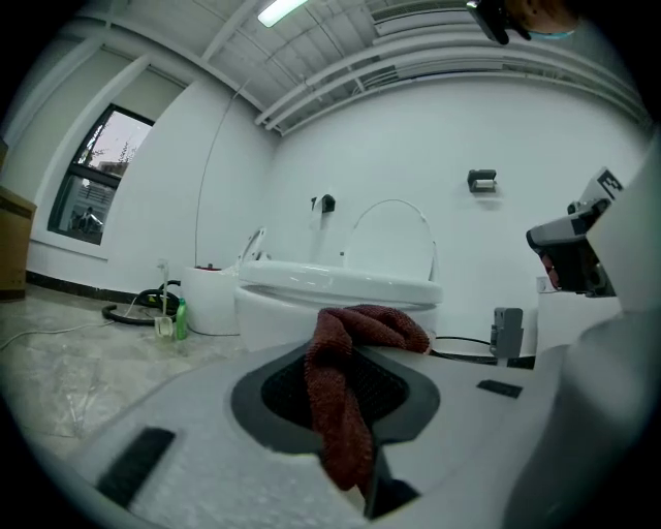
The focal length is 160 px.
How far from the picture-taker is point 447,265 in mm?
750

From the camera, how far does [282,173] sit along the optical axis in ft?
5.80

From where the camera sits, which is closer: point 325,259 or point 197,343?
point 197,343

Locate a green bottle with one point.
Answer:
[181,318]

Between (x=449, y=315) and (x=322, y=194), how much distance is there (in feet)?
3.88

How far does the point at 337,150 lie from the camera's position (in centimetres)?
134.5

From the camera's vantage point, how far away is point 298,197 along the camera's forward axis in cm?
149.5

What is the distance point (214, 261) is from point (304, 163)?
4.814 feet

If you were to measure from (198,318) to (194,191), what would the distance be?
51.73 inches

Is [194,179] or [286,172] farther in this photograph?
[286,172]

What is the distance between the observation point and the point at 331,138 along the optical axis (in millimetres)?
1433

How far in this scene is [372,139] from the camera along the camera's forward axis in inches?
45.23

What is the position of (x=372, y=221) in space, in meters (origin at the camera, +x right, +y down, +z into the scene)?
(0.188, -0.191, 0.687)

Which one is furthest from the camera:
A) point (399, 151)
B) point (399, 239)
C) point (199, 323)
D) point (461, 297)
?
point (399, 151)

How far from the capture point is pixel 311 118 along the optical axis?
5.326 feet

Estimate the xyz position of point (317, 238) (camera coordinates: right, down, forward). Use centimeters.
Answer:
(-11.2, -20.7, 126.7)

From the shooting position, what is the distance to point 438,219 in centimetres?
80.7

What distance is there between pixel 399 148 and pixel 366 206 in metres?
0.57
